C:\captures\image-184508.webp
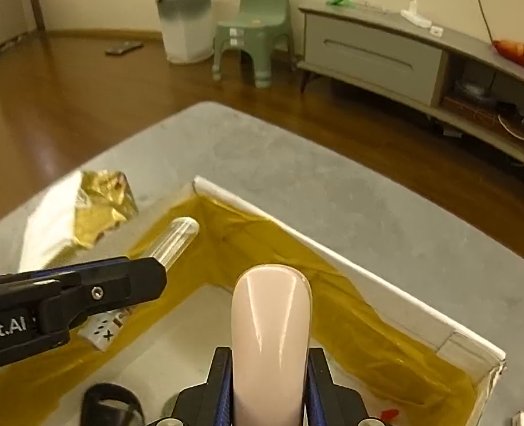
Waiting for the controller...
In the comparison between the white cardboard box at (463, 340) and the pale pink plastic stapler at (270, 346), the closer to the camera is the pale pink plastic stapler.
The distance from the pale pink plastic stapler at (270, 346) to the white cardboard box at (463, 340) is 0.4 feet.
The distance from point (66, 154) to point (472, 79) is 5.8 feet.
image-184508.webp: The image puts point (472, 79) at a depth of 4.2 feet.
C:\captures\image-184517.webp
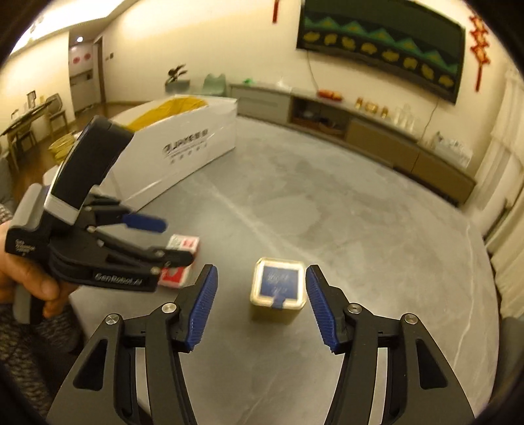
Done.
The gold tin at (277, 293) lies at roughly 0.5 feet from the camera.
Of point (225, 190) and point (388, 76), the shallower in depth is point (225, 190).
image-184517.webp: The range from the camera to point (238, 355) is 0.5 feet.
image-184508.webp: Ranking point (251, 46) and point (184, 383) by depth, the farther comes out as point (251, 46).
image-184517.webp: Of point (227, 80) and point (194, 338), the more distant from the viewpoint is point (227, 80).
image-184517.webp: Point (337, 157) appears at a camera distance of 1.6 feet.
